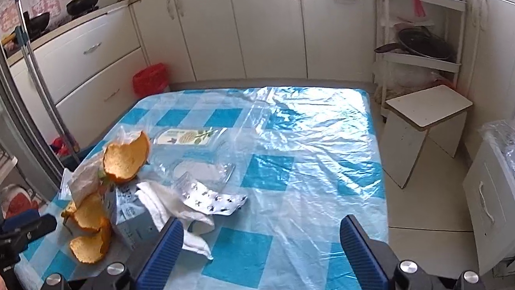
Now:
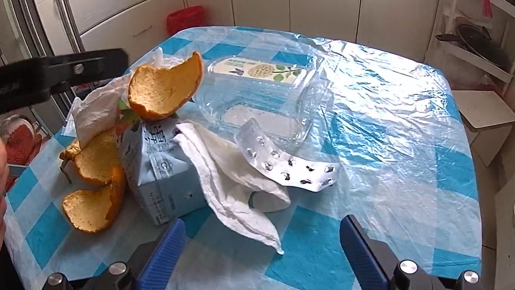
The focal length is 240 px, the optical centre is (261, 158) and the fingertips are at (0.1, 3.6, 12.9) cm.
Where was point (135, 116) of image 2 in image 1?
[110, 181]
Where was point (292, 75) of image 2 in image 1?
[206, 137]
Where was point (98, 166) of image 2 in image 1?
[91, 219]
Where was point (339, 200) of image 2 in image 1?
[251, 219]
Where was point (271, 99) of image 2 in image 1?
[203, 154]
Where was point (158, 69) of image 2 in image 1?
[122, 145]
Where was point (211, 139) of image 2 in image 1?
[161, 190]
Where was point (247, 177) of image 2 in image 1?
[184, 212]
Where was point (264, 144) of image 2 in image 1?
[197, 188]
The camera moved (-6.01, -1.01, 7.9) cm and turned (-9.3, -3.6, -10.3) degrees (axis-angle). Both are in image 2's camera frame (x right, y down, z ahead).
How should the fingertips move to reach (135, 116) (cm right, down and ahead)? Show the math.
In image 1: (110, 181)
Lens distortion: too large to triangulate
Depth ≈ 18.3 cm
Right of the camera ≈ -10.9 cm
Down from the camera ≈ -3.6 cm
Offset = (right, down, depth) − fingertips = (-10.9, -3.6, 18.3) − (0.1, 3.6, 12.9) = (-11.0, -7.2, 5.4) cm
Between the fingers? no
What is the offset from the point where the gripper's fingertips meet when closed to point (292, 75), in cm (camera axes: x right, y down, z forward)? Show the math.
In image 1: (206, 137)
Lens distortion: small
Corrected for the turn = (206, 137) rotated by (9.3, 3.6, 10.3) degrees = (228, 89)
Disparity in x = 228 − 292 = -64 px
Pixels from centre = 228 − 261 = -33 px
Depth = (focal length × move right − pixels from centre × move ahead) ÷ disparity = (240 × (-6.01) − (-33) × 7.9) ÷ (-64) = (-1442.4 − (-260.7)) ÷ (-64) = -1181.7 ÷ (-64) = 18.5 cm
Right of the camera ≈ 2.4 cm
Down from the camera ≈ -6.7 cm
Offset = (right, down, depth) − fingertips = (2.4, -6.7, 18.5) − (0.1, 3.6, 12.9) = (2.3, -10.3, 5.6) cm
Between the fingers? no
